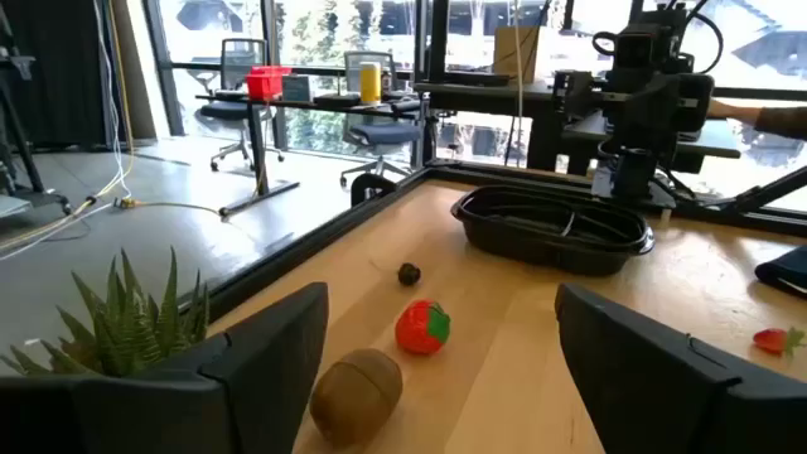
Would shifting the gripper to the right, as the camera sees it, shrink its sideways misalignment with the red strawberry at (777, 341)?
Yes.

Scanning the gripper right-to-left across the camera view, does it line up with the red strawberry at (777, 341) after or before crossing where it is now?
Before.

